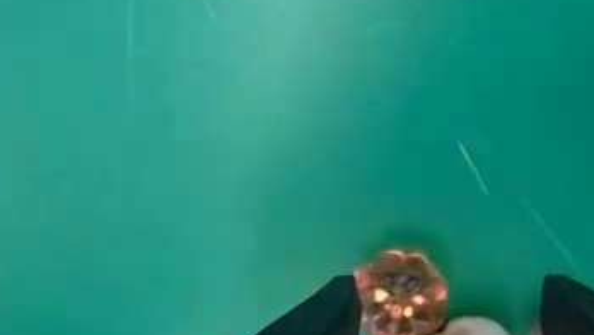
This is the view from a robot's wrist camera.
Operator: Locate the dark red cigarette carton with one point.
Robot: I can't find the dark red cigarette carton in this picture.
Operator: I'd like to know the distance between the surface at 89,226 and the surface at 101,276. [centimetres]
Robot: Approximately 1.3 cm.
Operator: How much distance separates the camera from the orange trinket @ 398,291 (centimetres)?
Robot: Approximately 12.7 cm.
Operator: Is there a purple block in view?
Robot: No.
